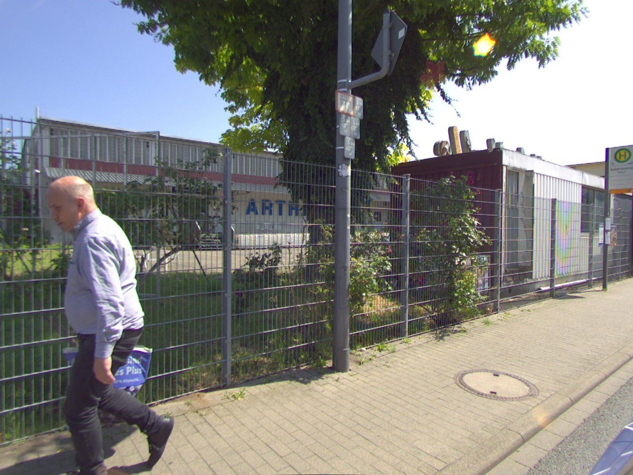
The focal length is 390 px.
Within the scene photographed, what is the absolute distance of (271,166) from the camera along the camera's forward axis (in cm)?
376

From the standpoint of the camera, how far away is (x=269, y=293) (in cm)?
759

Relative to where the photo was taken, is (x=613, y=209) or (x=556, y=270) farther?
(x=613, y=209)

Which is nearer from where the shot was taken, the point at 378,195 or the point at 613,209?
the point at 378,195

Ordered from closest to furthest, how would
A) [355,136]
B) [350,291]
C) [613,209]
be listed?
[355,136] → [350,291] → [613,209]

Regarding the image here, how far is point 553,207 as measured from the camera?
371 inches

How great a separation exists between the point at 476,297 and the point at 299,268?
412 cm

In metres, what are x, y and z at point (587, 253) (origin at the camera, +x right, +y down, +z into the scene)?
(7.34, 0.43, 10.54)

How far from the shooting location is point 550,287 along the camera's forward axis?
8.06 m

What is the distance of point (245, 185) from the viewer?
107 feet

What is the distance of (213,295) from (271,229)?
4514 mm

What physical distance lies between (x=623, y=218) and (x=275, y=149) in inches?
407

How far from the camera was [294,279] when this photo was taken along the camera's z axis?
13.2 ft

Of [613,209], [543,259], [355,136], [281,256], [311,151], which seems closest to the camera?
[355,136]

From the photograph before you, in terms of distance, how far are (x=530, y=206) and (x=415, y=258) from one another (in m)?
4.51

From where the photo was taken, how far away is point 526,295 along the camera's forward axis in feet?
27.4

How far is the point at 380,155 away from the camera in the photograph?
7.65 metres

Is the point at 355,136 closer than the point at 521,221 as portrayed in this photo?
Yes

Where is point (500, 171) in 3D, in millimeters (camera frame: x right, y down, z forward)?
(3740, -1302, 7924)

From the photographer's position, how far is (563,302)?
7.77 metres

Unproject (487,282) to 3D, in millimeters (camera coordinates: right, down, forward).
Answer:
(3343, 846, 7648)

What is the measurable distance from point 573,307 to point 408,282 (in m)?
4.25

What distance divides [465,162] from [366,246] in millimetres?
4927
